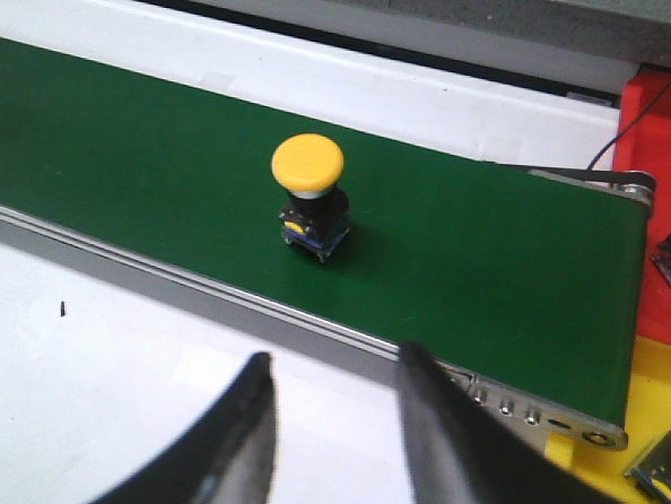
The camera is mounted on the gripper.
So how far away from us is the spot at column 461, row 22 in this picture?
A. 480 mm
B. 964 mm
A
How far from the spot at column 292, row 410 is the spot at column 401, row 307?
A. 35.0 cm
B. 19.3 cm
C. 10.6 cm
C
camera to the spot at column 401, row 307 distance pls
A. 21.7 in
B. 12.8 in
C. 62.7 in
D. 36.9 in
B
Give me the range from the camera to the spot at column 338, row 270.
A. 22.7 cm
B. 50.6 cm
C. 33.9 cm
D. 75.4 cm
C
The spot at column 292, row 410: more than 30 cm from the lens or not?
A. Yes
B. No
A
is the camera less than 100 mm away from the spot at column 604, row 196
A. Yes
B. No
B
